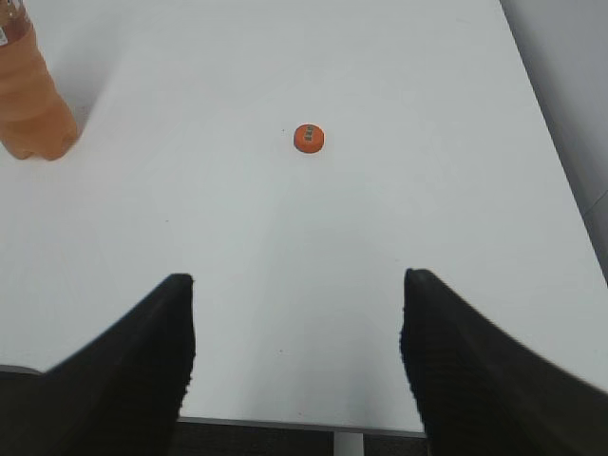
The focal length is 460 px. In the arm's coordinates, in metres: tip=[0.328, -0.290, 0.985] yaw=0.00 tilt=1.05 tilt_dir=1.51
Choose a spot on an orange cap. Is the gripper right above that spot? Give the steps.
Orange cap: pixel (309, 138)
Spot straight below the gripper: (258, 451)
Gap right in the image ≈ 0.036 m
Gap up in the image ≈ 0.264 m
Image right, in the arm's axes = (cos(yaw), sin(yaw)) = (cos(0.00), sin(0.00)) = (1.000, 0.000)
Image up, in the arm's axes = (-sin(yaw), cos(yaw)) = (0.000, 1.000)
Move = gap right · image right + gap up · image up = 0.036 · (1.000, 0.000) + 0.264 · (0.000, 1.000) = (0.036, 0.264) m
Target = tip + move = (0.328, -0.290) + (0.036, 0.264) = (0.364, -0.026) m
Length of the move = √(0.036² + 0.264²) = 0.266 m
Lined up (within 0.02 m)? 0.266 ≥ 0.02, so no
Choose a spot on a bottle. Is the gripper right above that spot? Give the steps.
Bottle: pixel (39, 125)
Spot straight below the gripper: (258, 451)
Gap right in the image ≈ -0.195 m
Gap up in the image ≈ 0.243 m
Image right, in the arm's axes = (cos(yaw), sin(yaw)) = (cos(0.00), sin(0.00)) = (1.000, 0.000)
Image up, in the arm's axes = (-sin(yaw), cos(yaw)) = (0.000, 1.000)
Move = gap right · image right + gap up · image up = -0.195 · (1.000, 0.000) + 0.243 · (0.000, 1.000) = (-0.195, 0.243) m
Target = tip + move = (0.328, -0.290) + (-0.195, 0.243) = (0.133, -0.047) m
Length of the move = √((-0.195)² + 0.243²) = 0.312 m
Lined up (within 0.02 m)? 0.312 ≥ 0.02, so no
